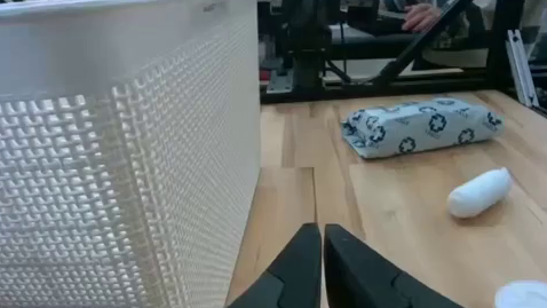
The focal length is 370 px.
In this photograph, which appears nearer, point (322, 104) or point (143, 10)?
point (143, 10)

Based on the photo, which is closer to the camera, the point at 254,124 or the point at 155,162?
the point at 155,162

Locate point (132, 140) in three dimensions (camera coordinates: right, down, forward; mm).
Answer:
(-52, -5, 138)

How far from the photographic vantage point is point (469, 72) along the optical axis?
2.584ft

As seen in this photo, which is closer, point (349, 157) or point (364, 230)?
point (364, 230)

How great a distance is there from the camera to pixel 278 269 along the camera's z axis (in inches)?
2.92

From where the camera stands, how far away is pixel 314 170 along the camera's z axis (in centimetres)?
48.7

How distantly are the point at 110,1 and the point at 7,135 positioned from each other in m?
0.057

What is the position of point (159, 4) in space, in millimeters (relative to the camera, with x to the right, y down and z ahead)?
(-45, -59, 151)

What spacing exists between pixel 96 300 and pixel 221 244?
0.367 ft

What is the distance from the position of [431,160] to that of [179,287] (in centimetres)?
39.1

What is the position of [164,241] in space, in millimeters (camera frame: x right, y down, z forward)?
(-49, 39, 166)

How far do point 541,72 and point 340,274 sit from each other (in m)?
0.974

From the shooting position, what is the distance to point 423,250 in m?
0.324

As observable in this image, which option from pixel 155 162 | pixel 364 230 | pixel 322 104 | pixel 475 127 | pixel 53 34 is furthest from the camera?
pixel 322 104

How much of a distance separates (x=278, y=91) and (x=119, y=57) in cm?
64.3

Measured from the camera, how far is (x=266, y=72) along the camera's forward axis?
823 millimetres

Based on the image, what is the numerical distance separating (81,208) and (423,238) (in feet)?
0.973

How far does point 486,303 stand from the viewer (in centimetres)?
26.5

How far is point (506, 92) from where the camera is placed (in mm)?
726

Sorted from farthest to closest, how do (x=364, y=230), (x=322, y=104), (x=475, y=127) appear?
(x=322, y=104)
(x=475, y=127)
(x=364, y=230)

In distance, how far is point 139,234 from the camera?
0.501 ft

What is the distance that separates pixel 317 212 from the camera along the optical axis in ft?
1.305
